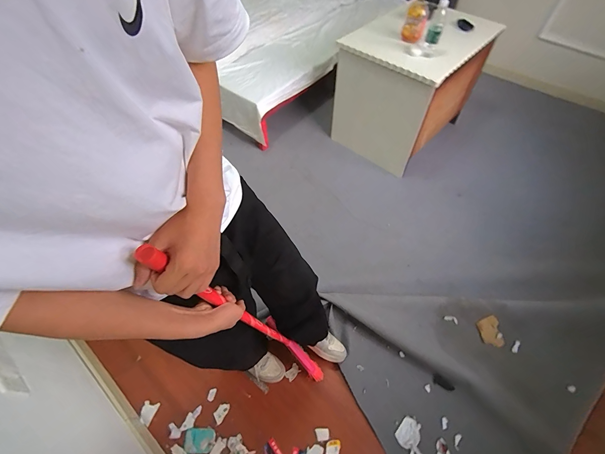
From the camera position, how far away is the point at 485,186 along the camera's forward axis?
1.915 metres

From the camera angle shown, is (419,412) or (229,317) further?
(419,412)

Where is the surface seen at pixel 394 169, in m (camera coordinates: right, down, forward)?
(0.541, -0.337, 1.745)

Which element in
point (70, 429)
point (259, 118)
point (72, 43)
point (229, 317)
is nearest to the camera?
point (72, 43)

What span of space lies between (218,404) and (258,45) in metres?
1.972

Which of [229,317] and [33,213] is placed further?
[229,317]

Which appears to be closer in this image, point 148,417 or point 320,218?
point 148,417

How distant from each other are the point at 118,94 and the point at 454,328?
4.556 feet

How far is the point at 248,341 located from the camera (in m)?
0.992

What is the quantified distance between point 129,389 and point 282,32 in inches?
87.16

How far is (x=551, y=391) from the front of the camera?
3.710 ft

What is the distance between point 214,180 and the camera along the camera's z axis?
42.3cm

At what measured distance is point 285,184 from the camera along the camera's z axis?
181.5 centimetres

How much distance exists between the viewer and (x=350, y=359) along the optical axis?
1214mm

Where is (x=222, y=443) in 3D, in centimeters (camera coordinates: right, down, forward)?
(-28.8, 78.1, 106.7)

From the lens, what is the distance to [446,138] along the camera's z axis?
78.33 inches

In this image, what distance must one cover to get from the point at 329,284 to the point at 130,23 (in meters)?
1.276

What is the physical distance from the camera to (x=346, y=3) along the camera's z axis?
7.585ft

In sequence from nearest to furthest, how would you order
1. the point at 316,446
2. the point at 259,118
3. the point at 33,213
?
the point at 33,213 → the point at 316,446 → the point at 259,118

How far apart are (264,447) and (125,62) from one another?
1.227 meters

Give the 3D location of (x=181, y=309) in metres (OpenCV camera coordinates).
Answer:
(-0.199, 0.137, 0.494)

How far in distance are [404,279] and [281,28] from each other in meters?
1.850

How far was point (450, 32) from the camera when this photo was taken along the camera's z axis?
1.543 metres
